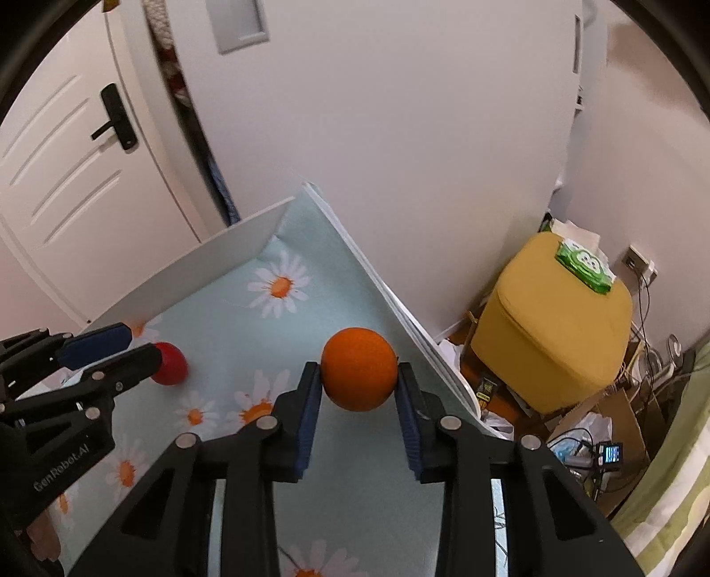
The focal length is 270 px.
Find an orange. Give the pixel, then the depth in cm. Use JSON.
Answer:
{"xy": [358, 374], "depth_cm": 10.4}

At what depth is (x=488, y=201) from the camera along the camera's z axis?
508 mm

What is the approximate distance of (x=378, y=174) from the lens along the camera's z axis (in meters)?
0.321

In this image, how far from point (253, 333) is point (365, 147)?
24.1 cm

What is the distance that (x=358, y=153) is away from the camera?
0.928 feet

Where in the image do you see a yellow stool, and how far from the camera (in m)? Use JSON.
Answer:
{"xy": [554, 337], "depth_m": 0.472}

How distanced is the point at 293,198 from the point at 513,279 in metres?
0.574

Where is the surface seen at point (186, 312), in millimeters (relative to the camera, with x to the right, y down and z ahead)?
(-141, 8, 195)

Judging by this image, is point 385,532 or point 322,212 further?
point 322,212

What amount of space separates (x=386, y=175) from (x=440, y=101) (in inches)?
5.32

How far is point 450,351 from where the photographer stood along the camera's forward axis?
901 millimetres

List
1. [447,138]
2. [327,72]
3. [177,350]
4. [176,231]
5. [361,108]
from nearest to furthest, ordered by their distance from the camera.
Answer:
[177,350] < [327,72] < [361,108] < [447,138] < [176,231]

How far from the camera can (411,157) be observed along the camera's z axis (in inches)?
12.79

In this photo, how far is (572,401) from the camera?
1.548ft

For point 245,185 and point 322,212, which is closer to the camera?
point 322,212

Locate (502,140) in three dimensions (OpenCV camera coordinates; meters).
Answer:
(0.282, -0.309, 0.398)

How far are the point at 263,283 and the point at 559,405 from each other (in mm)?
721

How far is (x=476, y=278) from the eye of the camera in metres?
0.750

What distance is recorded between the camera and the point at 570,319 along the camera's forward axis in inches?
18.90

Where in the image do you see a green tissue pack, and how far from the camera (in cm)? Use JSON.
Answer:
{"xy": [586, 264], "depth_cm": 52.1}
